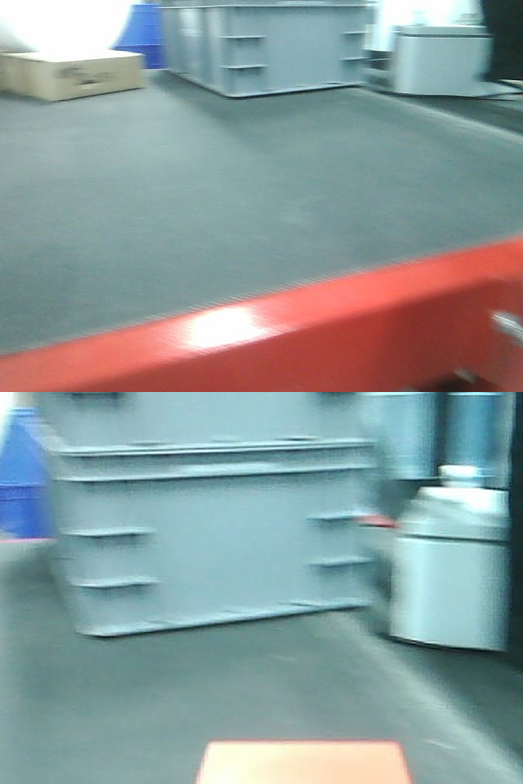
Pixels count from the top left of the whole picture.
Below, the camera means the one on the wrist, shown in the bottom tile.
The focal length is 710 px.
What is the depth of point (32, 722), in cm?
70.0
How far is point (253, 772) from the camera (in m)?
0.11
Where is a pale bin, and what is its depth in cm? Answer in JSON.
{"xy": [452, 576], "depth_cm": 86.5}
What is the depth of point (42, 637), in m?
0.94
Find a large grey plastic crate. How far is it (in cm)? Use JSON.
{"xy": [201, 504], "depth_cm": 90.4}
